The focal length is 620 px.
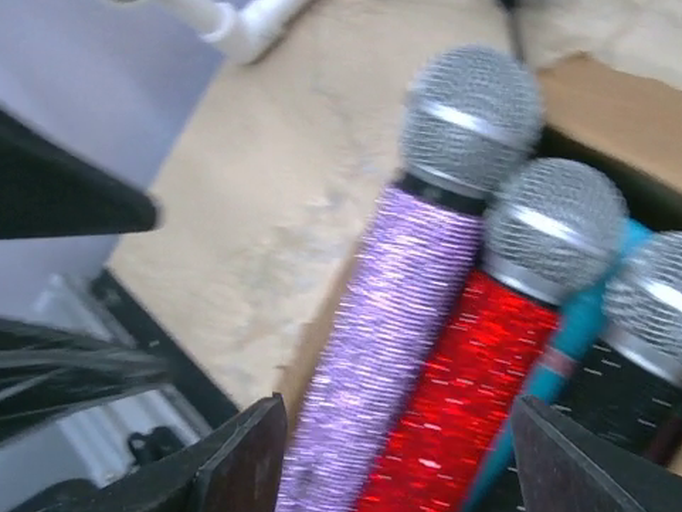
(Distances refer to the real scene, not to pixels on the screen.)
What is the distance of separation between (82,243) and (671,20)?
519mm

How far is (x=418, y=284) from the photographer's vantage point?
233 mm

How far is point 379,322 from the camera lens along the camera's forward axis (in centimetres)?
24.1

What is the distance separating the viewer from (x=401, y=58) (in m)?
0.443

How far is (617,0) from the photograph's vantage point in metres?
0.363

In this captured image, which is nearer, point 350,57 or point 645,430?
point 645,430

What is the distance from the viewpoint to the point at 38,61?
1.623 feet

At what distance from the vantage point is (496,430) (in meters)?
0.233

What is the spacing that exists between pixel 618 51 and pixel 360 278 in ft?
0.784

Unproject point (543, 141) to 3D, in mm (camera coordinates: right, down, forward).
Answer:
(79, -45, 233)

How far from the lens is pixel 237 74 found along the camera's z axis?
53.3cm

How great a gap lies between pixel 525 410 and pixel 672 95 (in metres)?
0.164

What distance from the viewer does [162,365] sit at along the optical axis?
193mm

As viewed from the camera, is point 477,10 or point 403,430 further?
point 477,10

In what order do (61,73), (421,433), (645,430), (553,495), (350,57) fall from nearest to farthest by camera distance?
(553,495), (645,430), (421,433), (350,57), (61,73)

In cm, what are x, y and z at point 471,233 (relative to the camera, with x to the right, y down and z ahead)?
(4.9, -0.8, 22.7)

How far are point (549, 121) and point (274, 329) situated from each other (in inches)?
11.18

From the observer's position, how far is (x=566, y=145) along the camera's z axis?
22.6cm

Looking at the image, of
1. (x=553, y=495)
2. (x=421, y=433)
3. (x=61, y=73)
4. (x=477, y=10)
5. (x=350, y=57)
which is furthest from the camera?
(x=61, y=73)

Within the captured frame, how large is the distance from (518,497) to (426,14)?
13.35 inches

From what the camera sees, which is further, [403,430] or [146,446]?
[146,446]

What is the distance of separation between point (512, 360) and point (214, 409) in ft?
0.995

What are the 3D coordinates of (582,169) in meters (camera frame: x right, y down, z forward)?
(0.087, -0.031, 0.215)
